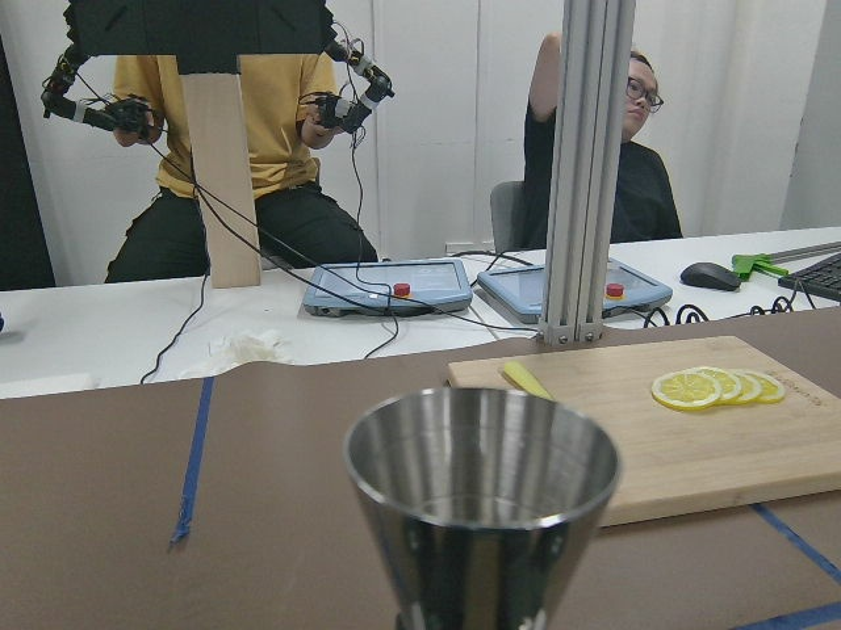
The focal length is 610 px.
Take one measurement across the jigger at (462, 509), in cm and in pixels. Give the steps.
Real size ~ 4.3 cm
Edge pixels: (363, 509), (602, 509)
Size in the image = 602 - 363 = 239 px
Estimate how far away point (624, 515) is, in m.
0.416
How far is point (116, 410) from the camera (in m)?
0.572
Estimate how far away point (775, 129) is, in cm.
221.0
